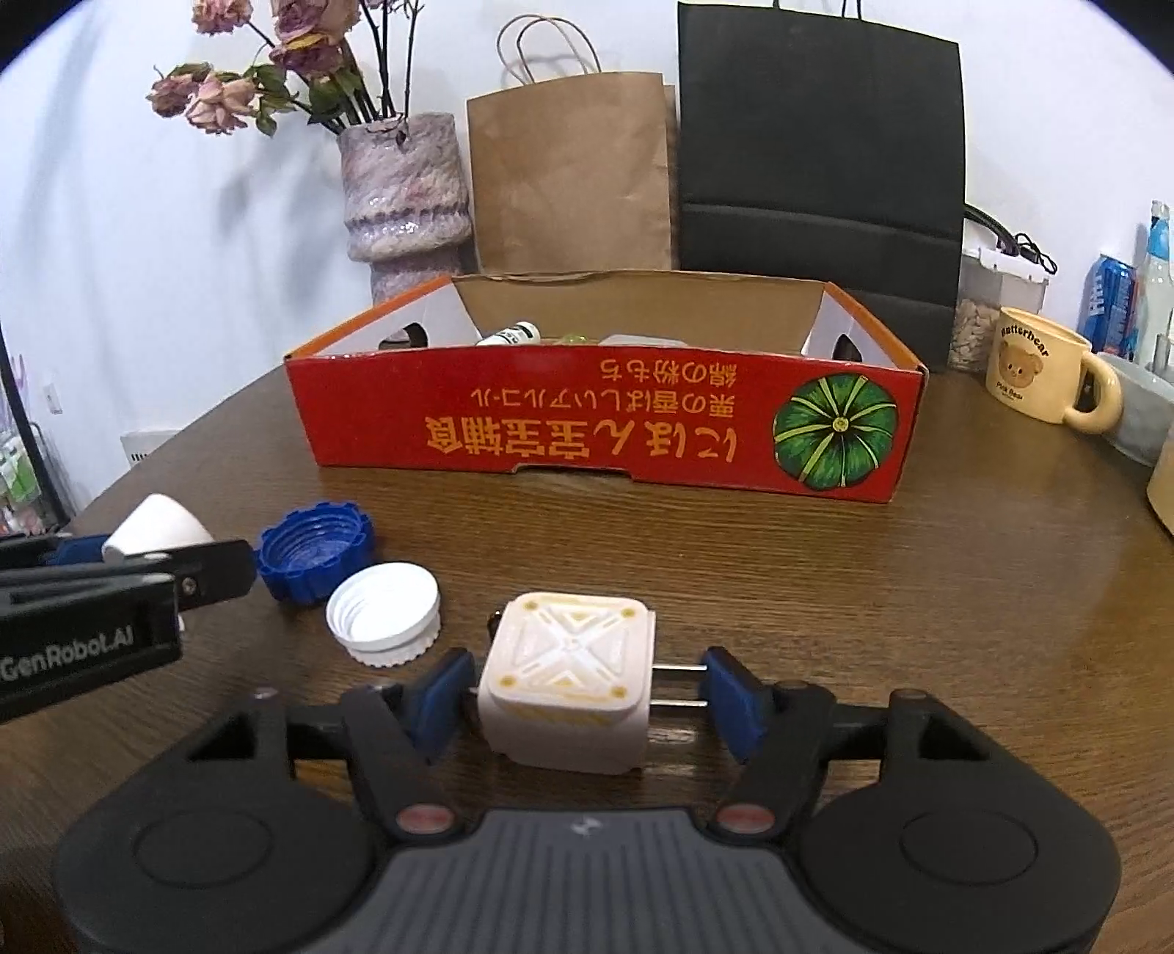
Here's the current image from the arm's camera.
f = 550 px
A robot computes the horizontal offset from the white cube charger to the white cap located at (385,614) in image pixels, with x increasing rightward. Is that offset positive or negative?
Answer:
negative
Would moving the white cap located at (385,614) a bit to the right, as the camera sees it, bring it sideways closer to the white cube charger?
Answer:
yes
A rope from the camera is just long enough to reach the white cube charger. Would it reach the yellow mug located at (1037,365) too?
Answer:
no
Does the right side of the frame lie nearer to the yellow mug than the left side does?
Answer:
yes
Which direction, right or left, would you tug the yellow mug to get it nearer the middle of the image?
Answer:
left
